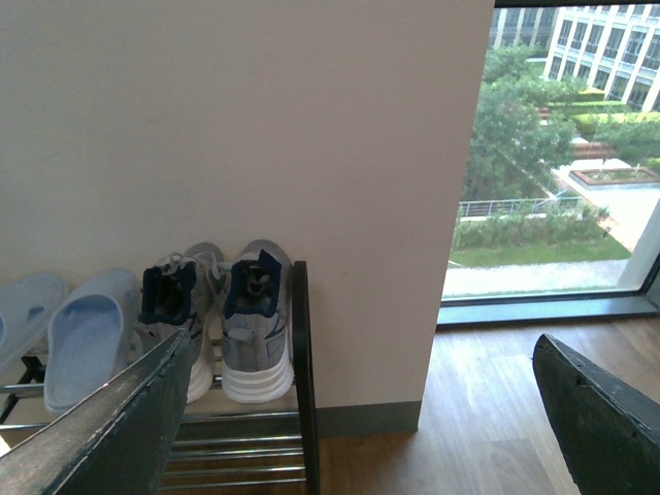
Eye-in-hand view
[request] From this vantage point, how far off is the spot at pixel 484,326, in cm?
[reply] 127.4
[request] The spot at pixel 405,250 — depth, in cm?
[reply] 66.7
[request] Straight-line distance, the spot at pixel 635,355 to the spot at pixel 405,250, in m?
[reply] 0.978
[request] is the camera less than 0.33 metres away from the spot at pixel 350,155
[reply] no
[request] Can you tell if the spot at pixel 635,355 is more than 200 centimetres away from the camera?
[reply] no
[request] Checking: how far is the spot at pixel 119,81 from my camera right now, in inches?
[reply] 19.8
